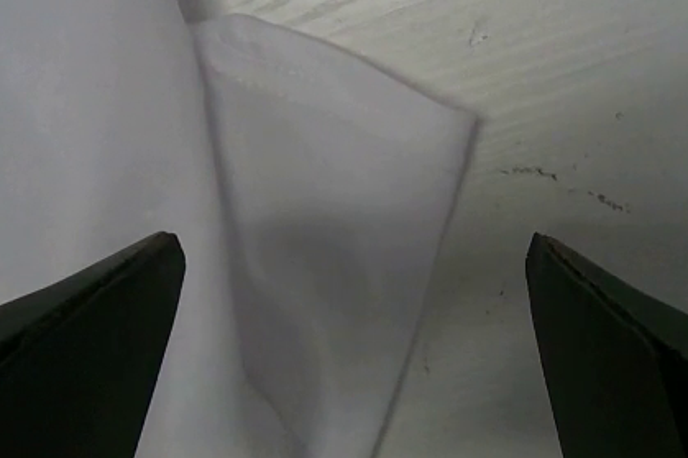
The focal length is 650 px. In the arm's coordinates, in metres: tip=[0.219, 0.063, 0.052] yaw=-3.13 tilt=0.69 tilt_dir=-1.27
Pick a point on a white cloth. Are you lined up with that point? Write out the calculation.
White cloth: at (46, 114)
Going straight down, the gripper lands at: (391, 206)
Gap right in the picture: about -0.113 m
Gap up in the picture: about 0.022 m
Picture right, in the arm's axes = (cos(yaw), sin(yaw)) = (cos(-3.13), sin(-3.13)) = (-1.000, -0.012)
Picture up, in the arm's axes = (-sin(yaw), cos(yaw)) = (0.012, -1.000)
Move = gap right * picture right + gap up * picture up = -0.113 * (-1.000, -0.012) + 0.022 * (0.012, -1.000) = (0.113, -0.021) m
Goal = tip + move = (0.219, 0.063) + (0.113, -0.021) = (0.332, 0.042) m
Distance to move = sqrt(0.113^2 + (-0.021)^2) = 0.115 m
Lined up (within 0.02 m)? 0.115 >= 0.02, so no
